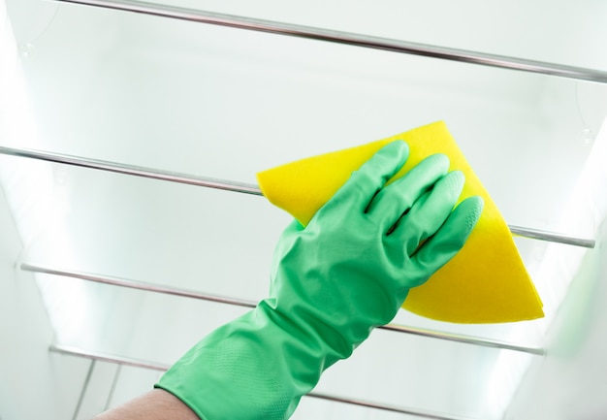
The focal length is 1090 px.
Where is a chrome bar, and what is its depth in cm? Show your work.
Position in the image: (241, 302)
Opposite edges: (20, 267), (540, 352)
Span in the image = √((540 − 20)² + (352 − 267)²) = 527 px
Real span ≈ 52.7 cm
Depth = focal length × real span ÷ span in the image = 1090 × 52.7 ÷ 527 = 109.0 cm
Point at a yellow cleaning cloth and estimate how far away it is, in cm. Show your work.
Position in the image: (459, 279)
Opposite edges: (303, 159), (542, 312)
Span in the image = √((542 − 303)² + (312 − 159)²) = 284 px
Real span ≈ 23.7 cm
Depth = focal length × real span ÷ span in the image = 1090 × 23.7 ÷ 284 = 91.0 cm
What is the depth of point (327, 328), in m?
0.902
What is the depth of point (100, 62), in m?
1.225
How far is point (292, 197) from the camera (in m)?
0.912
